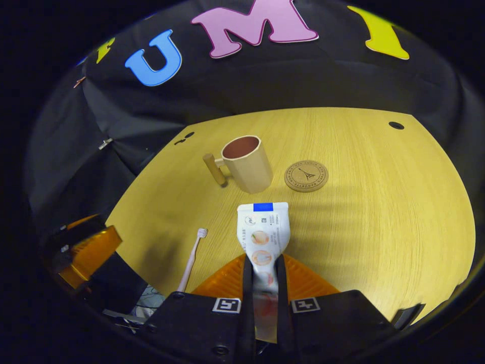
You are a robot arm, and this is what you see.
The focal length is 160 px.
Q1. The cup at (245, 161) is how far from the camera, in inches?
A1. 10.9 in

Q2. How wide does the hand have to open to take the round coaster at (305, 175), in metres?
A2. 0.091 m

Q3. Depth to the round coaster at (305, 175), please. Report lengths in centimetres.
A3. 33.0 cm

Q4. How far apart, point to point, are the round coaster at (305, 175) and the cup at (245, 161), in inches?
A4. 5.3 in

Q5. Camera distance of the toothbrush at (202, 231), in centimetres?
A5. 28.7 cm

